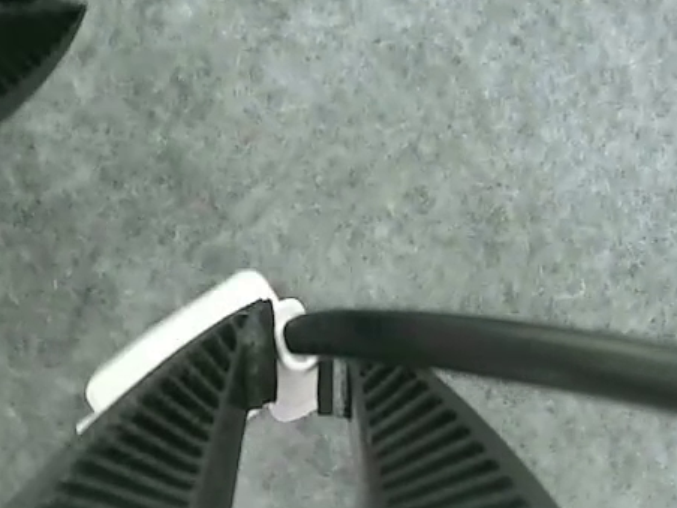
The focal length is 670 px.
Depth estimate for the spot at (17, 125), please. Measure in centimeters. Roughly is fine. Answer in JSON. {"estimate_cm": 17}
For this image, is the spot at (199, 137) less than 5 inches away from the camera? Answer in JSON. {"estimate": false}
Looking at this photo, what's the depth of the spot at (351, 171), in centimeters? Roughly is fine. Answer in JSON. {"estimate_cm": 20}
